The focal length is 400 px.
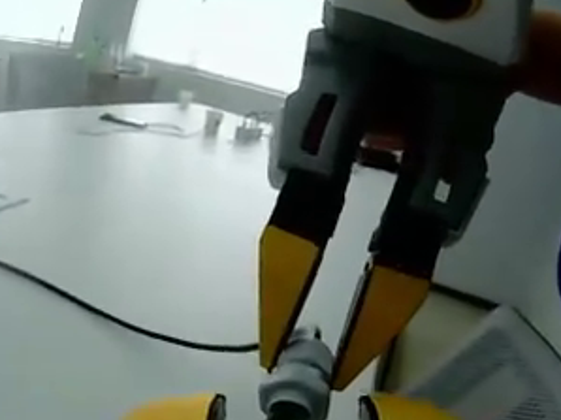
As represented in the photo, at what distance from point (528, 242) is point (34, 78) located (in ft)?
9.980

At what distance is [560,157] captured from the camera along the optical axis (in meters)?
1.973

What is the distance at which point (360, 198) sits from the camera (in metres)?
1.146

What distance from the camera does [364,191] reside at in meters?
1.240

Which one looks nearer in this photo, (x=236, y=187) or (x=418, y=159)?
(x=418, y=159)

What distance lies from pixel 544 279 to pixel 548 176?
640 millimetres

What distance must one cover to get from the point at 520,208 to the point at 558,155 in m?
0.414

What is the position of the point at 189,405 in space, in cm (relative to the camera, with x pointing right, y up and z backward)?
(-2.4, -5.1, -9.3)

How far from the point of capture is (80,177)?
0.711 m

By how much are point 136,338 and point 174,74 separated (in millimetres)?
2752

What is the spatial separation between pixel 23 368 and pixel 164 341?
5.79 inches

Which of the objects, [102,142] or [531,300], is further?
[531,300]

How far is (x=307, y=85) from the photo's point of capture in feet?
0.501

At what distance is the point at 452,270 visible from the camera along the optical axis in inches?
94.50

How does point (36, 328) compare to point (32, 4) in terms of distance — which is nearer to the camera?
point (36, 328)

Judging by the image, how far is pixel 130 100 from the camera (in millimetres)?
2730

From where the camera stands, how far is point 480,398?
26.5cm

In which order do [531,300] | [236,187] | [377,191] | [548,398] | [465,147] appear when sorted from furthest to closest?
[531,300] → [377,191] → [236,187] → [548,398] → [465,147]

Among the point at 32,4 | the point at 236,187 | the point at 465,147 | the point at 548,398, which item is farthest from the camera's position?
the point at 32,4

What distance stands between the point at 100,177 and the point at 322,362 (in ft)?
2.409

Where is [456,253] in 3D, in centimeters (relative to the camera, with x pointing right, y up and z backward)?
(112.5, -27.4, -236.7)

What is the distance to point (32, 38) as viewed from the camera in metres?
3.201

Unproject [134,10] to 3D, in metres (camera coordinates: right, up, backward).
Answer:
(-1.177, 1.603, -2.766)
